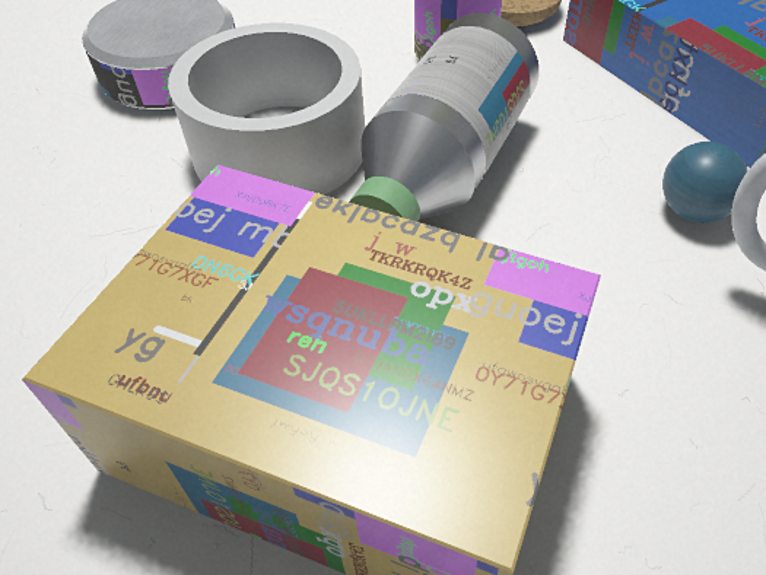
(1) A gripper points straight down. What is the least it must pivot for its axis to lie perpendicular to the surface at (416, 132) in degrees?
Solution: 33°
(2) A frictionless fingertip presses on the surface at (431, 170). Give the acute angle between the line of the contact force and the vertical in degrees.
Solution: 53°
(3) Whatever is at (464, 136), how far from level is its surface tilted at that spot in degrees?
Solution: 47°
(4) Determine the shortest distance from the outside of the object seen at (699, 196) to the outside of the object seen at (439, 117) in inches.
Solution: 3 inches
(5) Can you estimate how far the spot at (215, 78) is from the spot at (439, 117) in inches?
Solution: 6 inches
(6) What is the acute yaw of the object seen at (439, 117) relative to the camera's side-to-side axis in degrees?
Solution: 63°
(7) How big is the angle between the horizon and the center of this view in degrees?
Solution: 51°
